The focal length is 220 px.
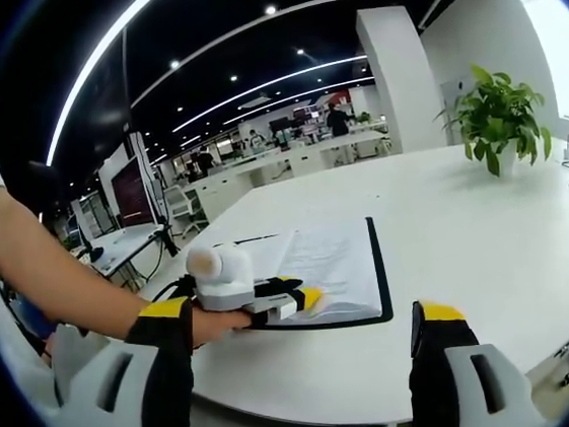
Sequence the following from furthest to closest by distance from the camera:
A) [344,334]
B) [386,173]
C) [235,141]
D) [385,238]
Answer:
[235,141], [386,173], [385,238], [344,334]

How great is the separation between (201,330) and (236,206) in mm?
907

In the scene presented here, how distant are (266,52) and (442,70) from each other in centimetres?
325.1

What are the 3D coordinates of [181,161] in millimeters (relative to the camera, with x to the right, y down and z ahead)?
(-2964, -1457, 5493)

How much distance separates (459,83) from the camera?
180.5 centimetres

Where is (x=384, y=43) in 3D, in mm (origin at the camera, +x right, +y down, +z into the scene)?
(1239, -2192, 1865)

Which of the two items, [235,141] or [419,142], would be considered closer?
[419,142]

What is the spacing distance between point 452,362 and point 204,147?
6.49 meters

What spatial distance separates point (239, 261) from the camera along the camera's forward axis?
0.23 metres

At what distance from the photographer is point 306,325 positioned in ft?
0.92

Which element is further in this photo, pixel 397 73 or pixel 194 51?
pixel 194 51

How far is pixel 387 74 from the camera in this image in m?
2.06

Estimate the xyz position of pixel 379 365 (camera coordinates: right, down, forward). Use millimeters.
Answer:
(104, 173, 180)

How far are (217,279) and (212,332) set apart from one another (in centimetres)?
6.7

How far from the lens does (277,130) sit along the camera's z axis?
5714 mm

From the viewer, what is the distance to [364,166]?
1.02m

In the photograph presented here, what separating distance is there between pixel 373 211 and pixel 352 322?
349mm

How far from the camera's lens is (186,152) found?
18.230ft

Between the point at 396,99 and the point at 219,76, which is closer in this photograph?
the point at 396,99

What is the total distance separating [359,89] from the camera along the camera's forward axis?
5.36 meters

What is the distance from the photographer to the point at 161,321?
0.348 feet

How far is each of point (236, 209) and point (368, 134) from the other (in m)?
2.32

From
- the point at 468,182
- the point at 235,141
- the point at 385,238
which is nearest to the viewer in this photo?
the point at 385,238
